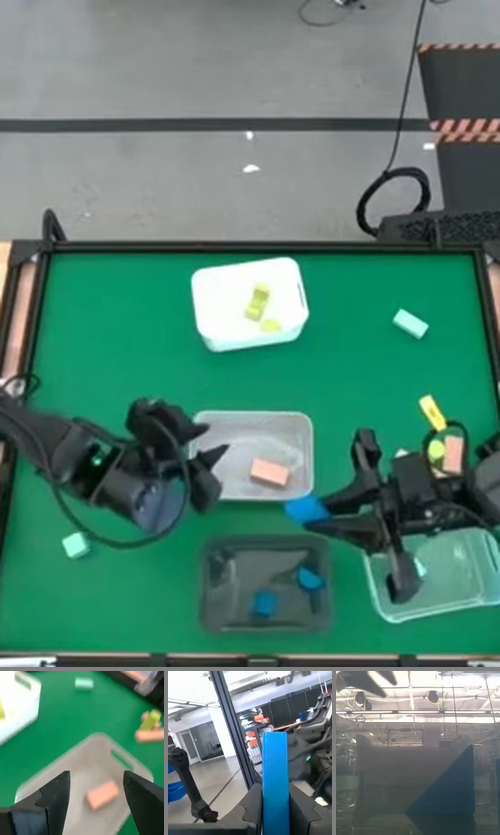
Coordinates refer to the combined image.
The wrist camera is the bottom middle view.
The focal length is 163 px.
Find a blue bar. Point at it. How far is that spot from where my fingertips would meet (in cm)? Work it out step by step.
Where the fingertips would meet: pixel (270, 789), depth ≈ 10.9 cm
Blue bar: pixel (274, 789), depth ≈ 8.5 cm
Forward = object depth - fingertip depth = 8.5 - 10.9 = -2.4 cm
Right of the fingertips ≈ 0.0 cm
Down from the fingertips ≈ -0.5 cm
Straight-line distance = √(forward² + right² + down²) = √((-2.4)² + 0.0² + (-0.5)²) = 2.5 cm
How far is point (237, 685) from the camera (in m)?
4.438
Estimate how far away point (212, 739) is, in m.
5.343
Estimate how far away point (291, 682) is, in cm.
415.1
